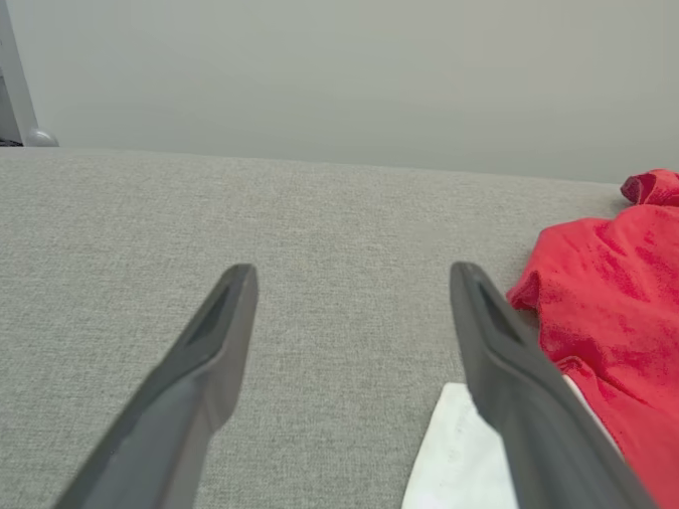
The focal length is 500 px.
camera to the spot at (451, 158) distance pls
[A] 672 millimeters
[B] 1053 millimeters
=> A
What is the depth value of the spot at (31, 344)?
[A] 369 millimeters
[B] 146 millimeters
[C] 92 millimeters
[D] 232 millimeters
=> D
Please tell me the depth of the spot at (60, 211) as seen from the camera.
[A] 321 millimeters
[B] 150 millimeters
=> A
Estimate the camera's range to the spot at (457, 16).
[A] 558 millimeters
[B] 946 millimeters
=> A
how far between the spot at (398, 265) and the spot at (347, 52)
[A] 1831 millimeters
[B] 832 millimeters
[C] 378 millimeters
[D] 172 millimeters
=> C
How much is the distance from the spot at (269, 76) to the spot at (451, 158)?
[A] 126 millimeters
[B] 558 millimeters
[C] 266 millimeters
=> C
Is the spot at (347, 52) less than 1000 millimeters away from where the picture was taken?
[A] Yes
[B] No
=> A
